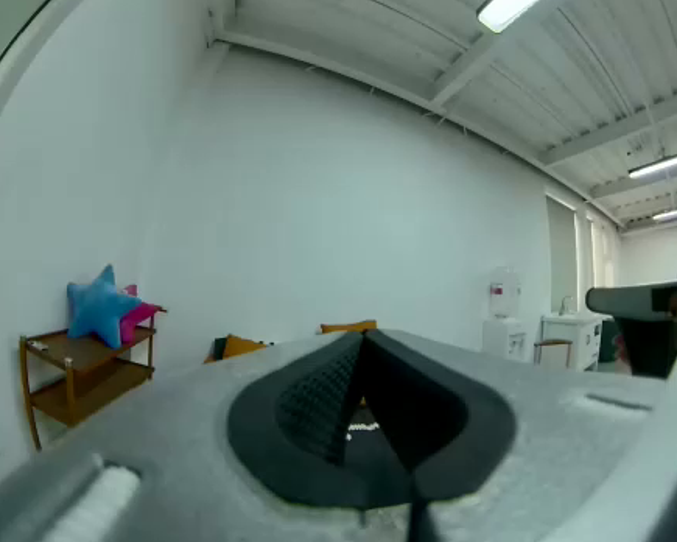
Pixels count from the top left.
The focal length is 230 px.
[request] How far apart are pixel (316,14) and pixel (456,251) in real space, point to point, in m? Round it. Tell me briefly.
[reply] The straight-line distance between pixel (316,14) and pixel (456,251) is 2.22m.
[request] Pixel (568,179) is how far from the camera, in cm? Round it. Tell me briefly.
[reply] Pixel (568,179) has a depth from the camera of 233cm.
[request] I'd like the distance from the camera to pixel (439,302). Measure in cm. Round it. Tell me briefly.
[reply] The camera is separated from pixel (439,302) by 182cm.
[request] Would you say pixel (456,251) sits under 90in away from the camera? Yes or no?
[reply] Yes
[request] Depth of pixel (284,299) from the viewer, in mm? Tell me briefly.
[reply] Looking through the camera, pixel (284,299) is about 1491mm away.
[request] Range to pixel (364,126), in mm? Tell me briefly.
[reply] Pixel (364,126) lies at roughly 1643mm from the camera.
